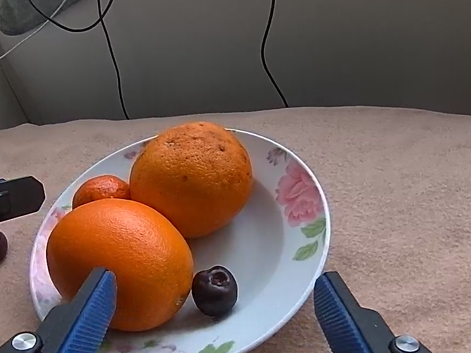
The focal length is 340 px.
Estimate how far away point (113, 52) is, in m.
0.447
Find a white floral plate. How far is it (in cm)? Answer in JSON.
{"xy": [292, 247], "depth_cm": 17.0}
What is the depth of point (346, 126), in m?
0.270
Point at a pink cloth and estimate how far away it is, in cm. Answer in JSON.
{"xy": [457, 225], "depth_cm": 17.5}
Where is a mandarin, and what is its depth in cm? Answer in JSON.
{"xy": [101, 189], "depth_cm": 19.3}
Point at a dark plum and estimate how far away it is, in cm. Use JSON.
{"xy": [215, 290], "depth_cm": 15.3}
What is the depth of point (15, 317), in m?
0.189
